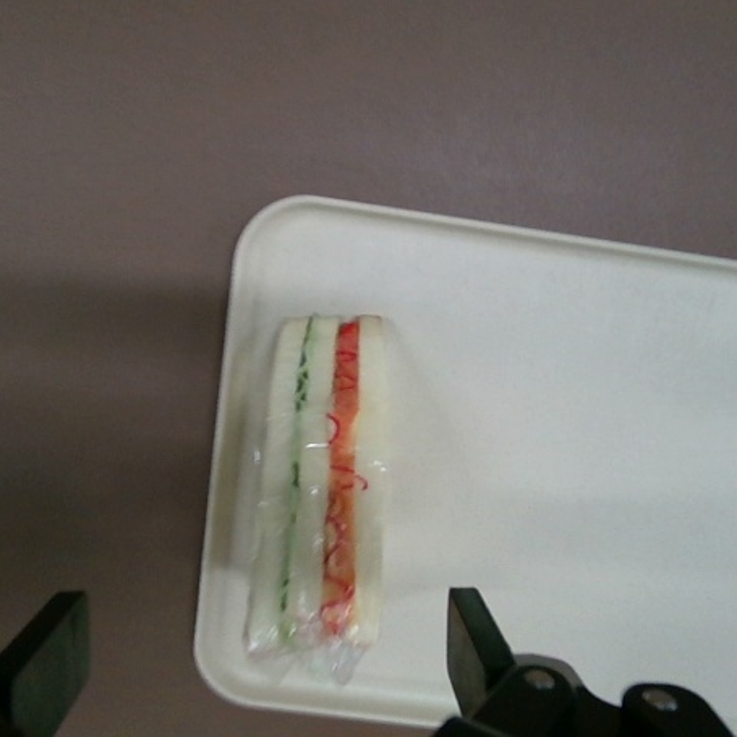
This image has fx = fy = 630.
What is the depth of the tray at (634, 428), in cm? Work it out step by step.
Actual size: about 21.7 cm
Edge pixels: (536, 651), (579, 238)
Size in the image = sqrt((579 - 536)^2 + (651 - 238)^2) = 415 px
Distance = focal length * actual size / size in the image = 630 * 21.7 / 415 = 32.9 cm
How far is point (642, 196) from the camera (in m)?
0.297
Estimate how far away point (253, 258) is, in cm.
29.8
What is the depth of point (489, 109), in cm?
29.0
